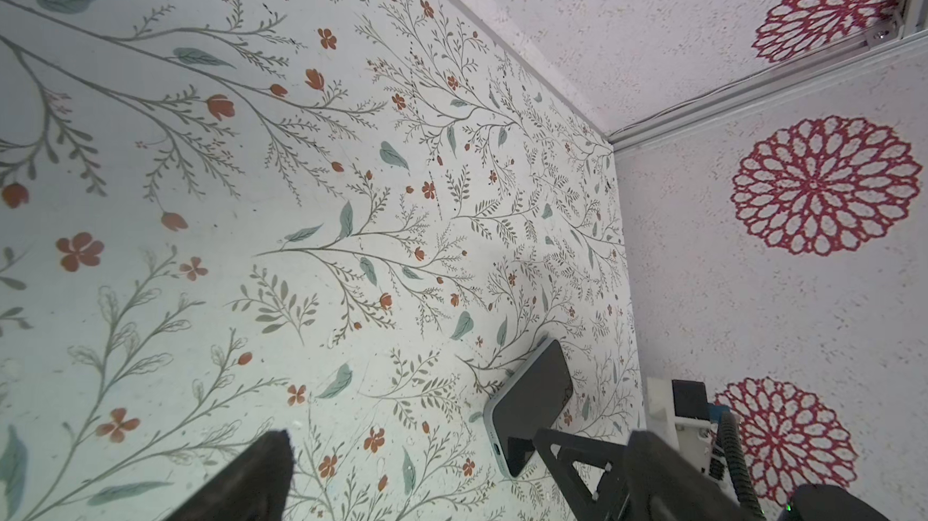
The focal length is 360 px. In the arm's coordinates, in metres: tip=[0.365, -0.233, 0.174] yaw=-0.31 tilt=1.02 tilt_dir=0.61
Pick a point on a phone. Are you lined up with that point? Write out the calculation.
Phone: pixel (527, 405)
Going straight down, the gripper lands at: (245, 402)
Offset right in the image ≈ 0.265 m
Offset up in the image ≈ -0.023 m
Image right, in the arm's axes = (cos(yaw), sin(yaw)) = (cos(-0.31), sin(-0.31)) = (0.952, -0.305)
Image up, in the arm's axes = (-sin(yaw), cos(yaw)) = (0.305, 0.952)
Move = offset right × image right + offset up × image up = 0.265 × (0.952, -0.305) + (-0.023) × (0.305, 0.952) = (0.245, -0.103) m
Target = tip + move = (0.365, -0.233) + (0.245, -0.103) = (0.610, -0.336) m
Distance to move = √(0.245² + (-0.103)²) = 0.266 m
Lined up (within 0.02 m)? 0.266 ≥ 0.02, so no
